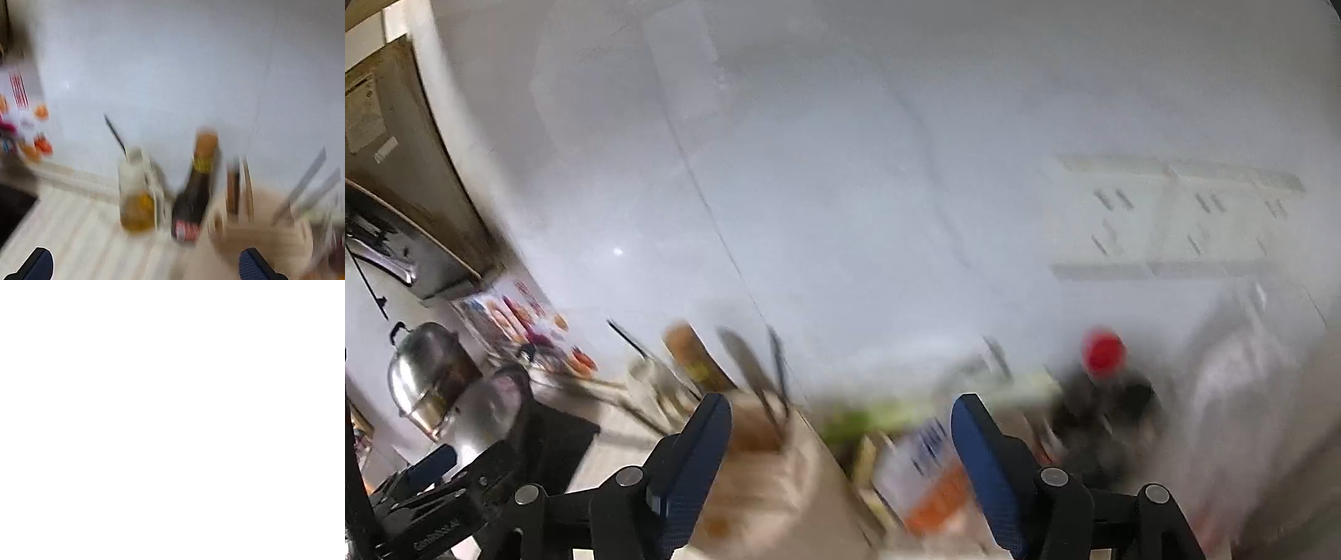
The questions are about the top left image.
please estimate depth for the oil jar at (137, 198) 37.1cm
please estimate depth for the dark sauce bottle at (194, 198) 34.8cm
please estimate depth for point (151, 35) 29.1cm
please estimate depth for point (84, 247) 37.6cm
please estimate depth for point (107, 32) 29.9cm
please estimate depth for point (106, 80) 34.5cm
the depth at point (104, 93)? 35.9cm
